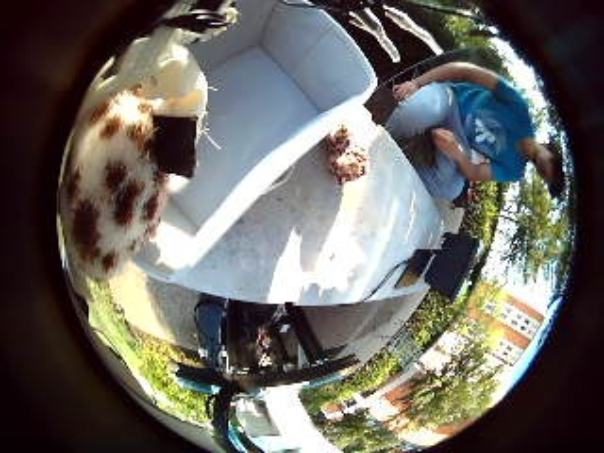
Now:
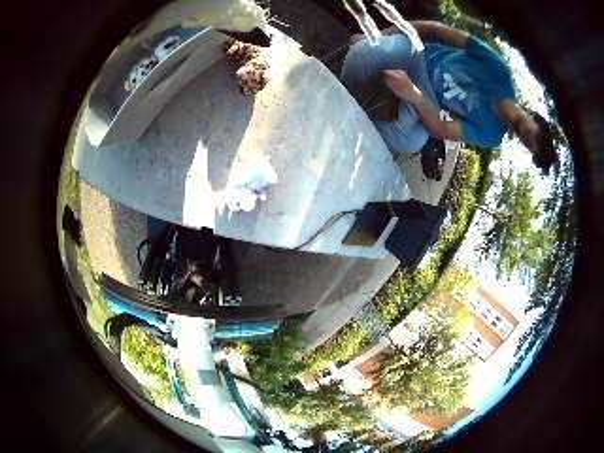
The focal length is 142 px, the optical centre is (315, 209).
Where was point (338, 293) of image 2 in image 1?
[371, 325]
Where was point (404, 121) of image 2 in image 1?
[443, 170]
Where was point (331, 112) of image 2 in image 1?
[397, 183]
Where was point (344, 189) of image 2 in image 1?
[402, 245]
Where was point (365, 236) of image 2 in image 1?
[411, 277]
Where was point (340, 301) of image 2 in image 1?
[373, 332]
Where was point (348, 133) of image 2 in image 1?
[406, 197]
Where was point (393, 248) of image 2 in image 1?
[430, 280]
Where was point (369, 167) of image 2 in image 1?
[418, 219]
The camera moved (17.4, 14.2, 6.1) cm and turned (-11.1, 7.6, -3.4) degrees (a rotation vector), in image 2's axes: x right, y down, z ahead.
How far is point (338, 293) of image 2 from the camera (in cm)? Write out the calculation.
In image 1: (371, 325)
Lens distortion: too large to triangulate
Depth by eye ≈ 224.2 cm
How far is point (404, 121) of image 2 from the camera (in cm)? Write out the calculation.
In image 1: (443, 170)
Lens distortion: too large to triangulate
Depth by eye ≈ 51.1 cm
